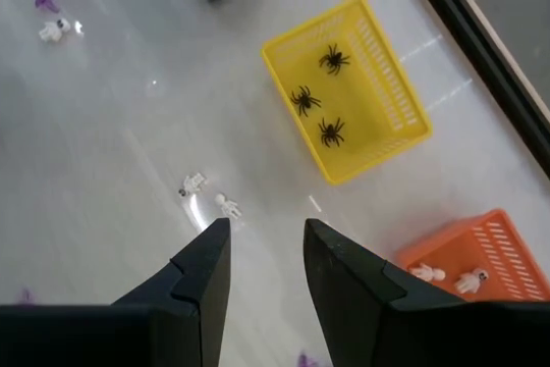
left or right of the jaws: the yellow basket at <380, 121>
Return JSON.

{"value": "right"}

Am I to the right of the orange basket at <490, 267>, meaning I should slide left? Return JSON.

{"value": false}

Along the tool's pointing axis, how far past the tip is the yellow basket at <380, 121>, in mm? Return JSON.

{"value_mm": 270}

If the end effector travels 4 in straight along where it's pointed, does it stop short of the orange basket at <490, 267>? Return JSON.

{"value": true}

